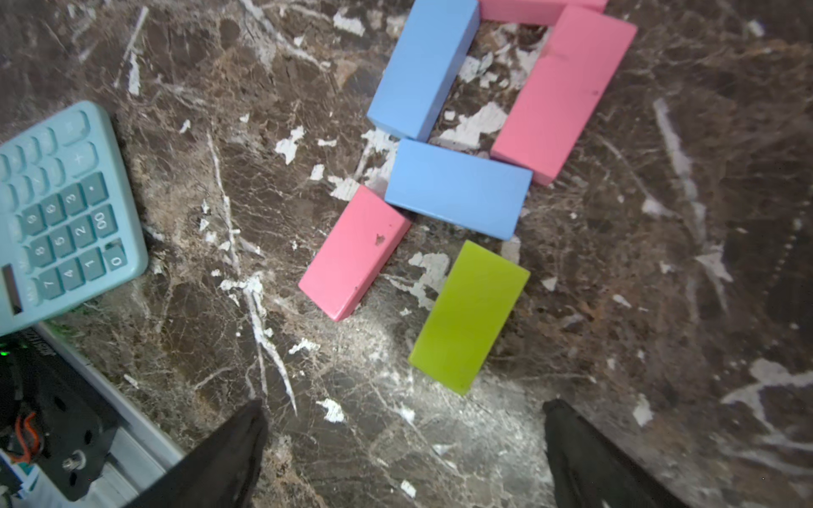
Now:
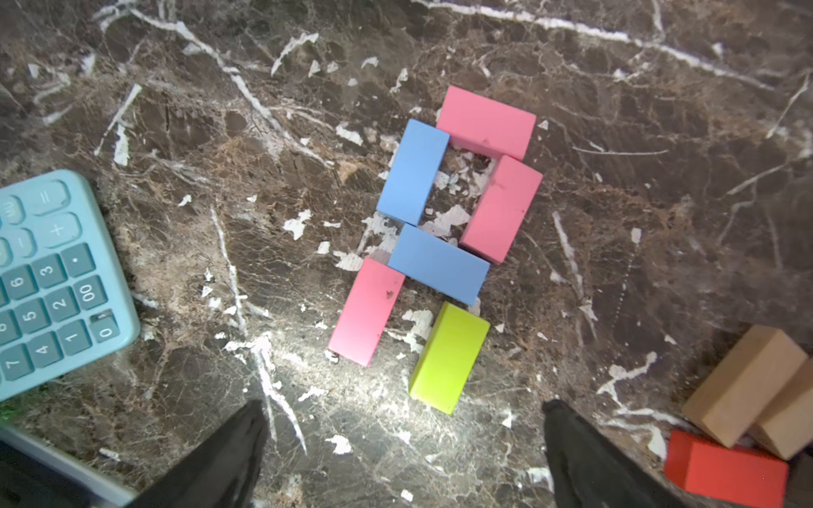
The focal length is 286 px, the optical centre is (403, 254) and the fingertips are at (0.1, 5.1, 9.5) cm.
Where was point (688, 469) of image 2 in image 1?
out of view
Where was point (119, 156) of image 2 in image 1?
[132, 86]
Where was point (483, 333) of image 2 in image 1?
[518, 289]
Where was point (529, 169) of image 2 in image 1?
[613, 22]
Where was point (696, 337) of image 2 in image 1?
out of view
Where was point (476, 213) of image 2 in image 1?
[515, 105]
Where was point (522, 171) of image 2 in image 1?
[600, 26]
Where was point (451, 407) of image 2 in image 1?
[466, 387]
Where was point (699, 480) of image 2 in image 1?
out of view
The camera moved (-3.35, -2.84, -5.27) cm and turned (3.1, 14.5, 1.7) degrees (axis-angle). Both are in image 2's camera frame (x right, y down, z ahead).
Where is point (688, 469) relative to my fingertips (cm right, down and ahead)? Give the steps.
Same point in image 1: out of view, so can't triangulate
Estimated depth: about 17.9 cm
Right of the camera: about 18.0 cm
Down from the camera: about 12.6 cm
Offset = (right, down, depth) - fingertips = (18.0, 12.6, 17.9) - (0.1, 5.1, 9.5) = (17.9, 7.5, 8.4) cm
Would closing now pinch that exact spot? no
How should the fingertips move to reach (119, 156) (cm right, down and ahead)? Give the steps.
Same point in image 1: (132, 86)
Lens distortion: small
With the camera's turn undone = (132, 86) rotated by (-3.1, -14.5, -1.7) degrees = (-45, 62)
Shift in x = -45 - 119 = -164 px
Pixels from centre = -45 - 403 = -448 px
Depth = (focal length * move right - pixels from centre * move ahead) / shift = (286 * (-3.35) - (-448) * (-5.27)) / (-164) = (-958.1 - 2360.96) / (-164) = -3319.06 / (-164) = 20.2 cm
Right of the camera: about -20.2 cm
Down from the camera: about -6.5 cm
Offset = (right, down, depth) - fingertips = (-20.2, -6.5, 20.2) - (0.1, 5.1, 9.5) = (-20.3, -11.6, 10.7) cm
Would closing now pinch that exact spot? no
